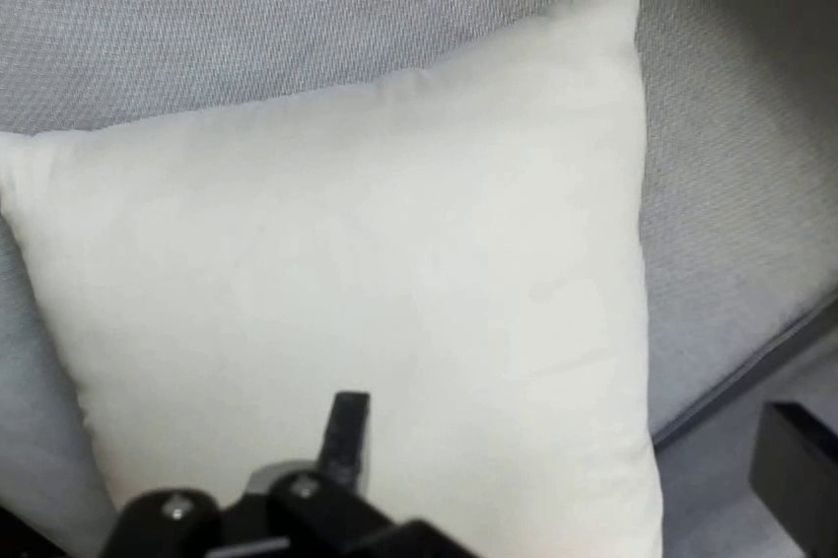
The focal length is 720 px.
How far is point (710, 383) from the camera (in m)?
0.43
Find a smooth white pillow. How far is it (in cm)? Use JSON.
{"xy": [370, 287], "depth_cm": 26.3}
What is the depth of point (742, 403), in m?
0.43
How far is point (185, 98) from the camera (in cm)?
35.6
